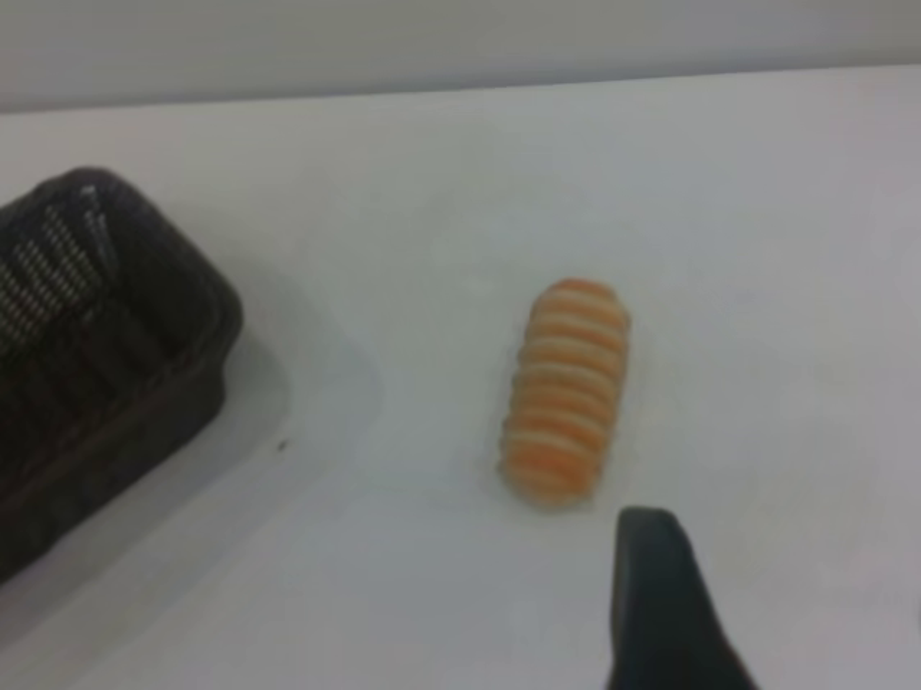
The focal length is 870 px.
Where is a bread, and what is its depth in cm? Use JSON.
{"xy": [564, 390], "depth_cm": 48.2}
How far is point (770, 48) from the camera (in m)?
0.685
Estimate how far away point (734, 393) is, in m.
0.518
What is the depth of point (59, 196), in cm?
55.3
